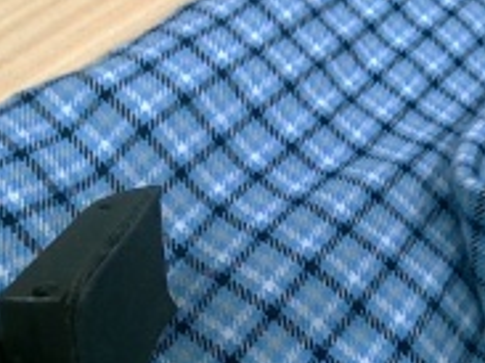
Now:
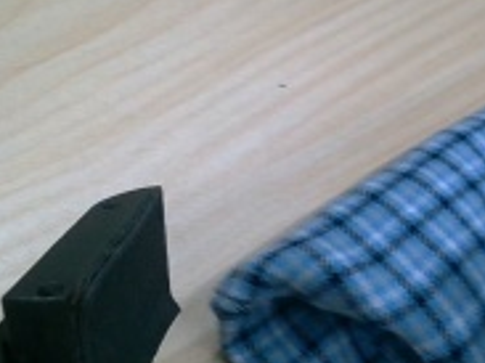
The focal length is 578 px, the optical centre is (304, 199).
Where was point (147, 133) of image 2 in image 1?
out of view
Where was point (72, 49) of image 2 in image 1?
out of view
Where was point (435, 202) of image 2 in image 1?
out of view
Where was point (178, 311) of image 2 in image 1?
out of view
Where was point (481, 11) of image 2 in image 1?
out of view
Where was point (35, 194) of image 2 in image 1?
out of view
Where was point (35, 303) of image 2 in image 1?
on the gripper
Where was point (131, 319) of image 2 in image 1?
on the gripper
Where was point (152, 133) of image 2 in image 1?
out of view
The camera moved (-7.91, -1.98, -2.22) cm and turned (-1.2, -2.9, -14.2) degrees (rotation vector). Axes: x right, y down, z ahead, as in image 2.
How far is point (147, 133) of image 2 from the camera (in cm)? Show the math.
Match in image 1: out of view, so can't triangulate
Estimated depth ≈ 14.5 cm
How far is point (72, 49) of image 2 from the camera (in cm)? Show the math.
Match in image 1: out of view, so can't triangulate
Estimated depth ≈ 15.4 cm
